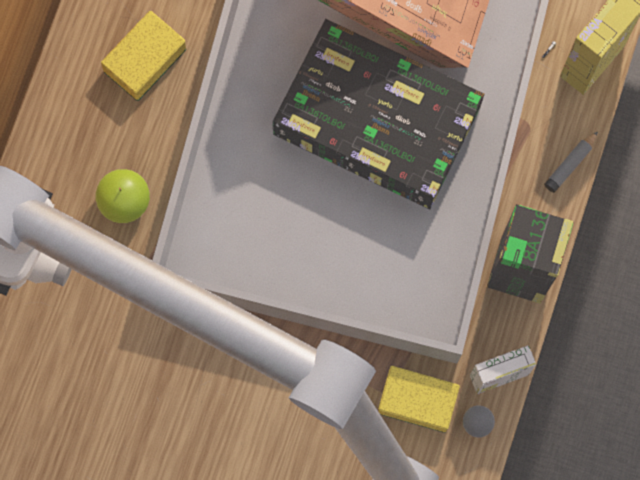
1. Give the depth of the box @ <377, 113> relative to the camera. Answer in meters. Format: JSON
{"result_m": 2.6}
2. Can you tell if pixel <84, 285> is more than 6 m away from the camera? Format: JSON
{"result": false}
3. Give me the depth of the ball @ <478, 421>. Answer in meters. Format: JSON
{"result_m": 2.6}
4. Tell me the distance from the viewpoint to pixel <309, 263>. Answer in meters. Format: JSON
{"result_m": 2.7}
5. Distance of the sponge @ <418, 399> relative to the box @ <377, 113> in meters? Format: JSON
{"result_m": 0.4}
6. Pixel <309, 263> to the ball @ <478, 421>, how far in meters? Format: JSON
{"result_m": 0.3}
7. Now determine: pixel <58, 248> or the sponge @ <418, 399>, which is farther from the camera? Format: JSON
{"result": "sponge @ <418, 399>"}
